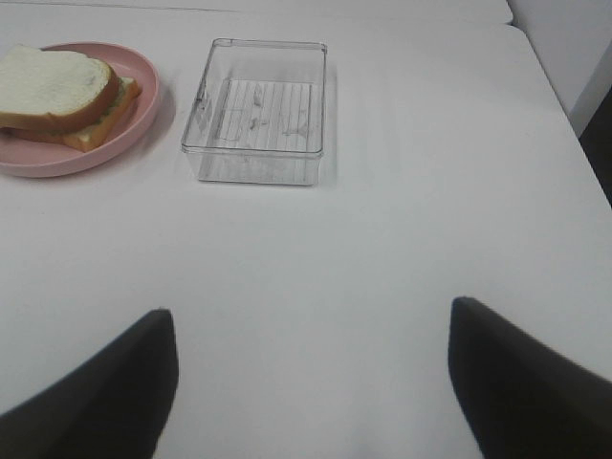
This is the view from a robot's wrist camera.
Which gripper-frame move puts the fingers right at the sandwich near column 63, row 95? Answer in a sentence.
Measured from the fingertips in the gripper frame, the sandwich near column 63, row 95 lies 23.0 cm to the left, 1.0 cm up and 38.7 cm forward.
